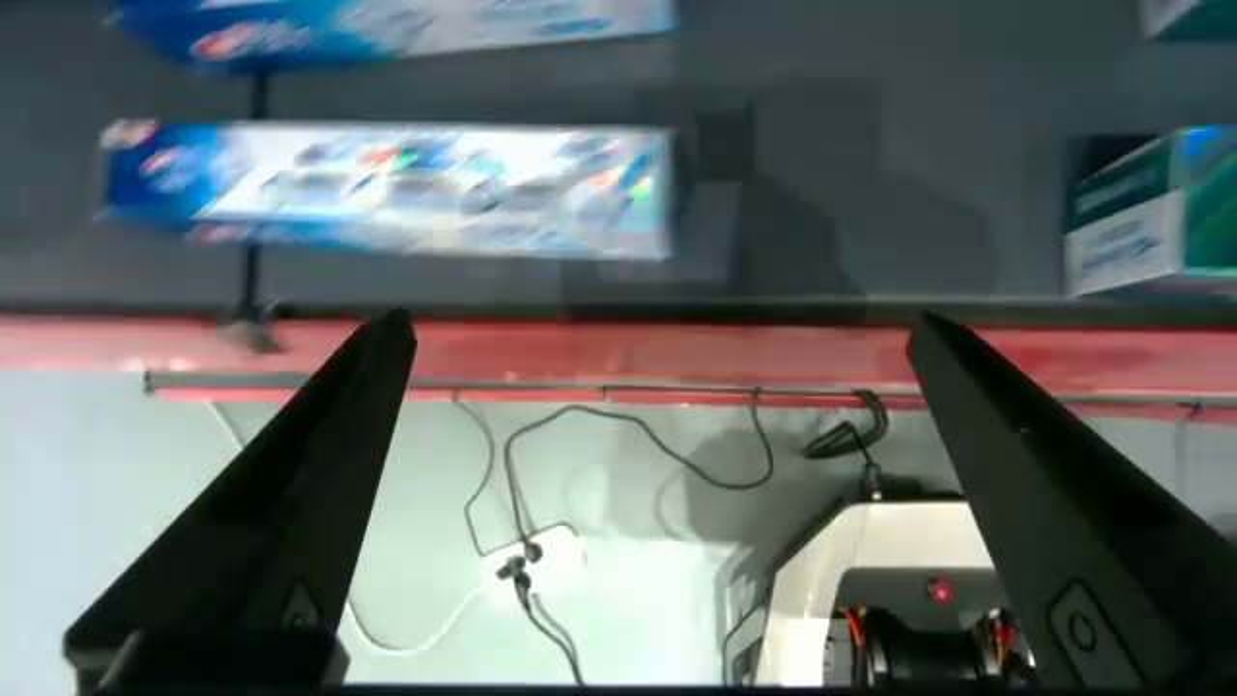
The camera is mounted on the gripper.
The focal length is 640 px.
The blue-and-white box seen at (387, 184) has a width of 4.5 cm.
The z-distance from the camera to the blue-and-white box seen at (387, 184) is 21.5 cm.
